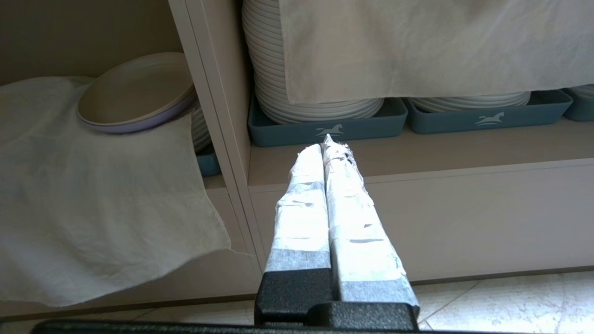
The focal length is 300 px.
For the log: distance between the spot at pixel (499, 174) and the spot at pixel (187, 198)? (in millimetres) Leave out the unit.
458

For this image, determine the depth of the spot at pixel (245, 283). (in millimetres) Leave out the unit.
612

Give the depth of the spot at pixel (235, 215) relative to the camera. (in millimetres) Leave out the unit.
463

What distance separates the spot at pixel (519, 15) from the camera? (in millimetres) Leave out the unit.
366

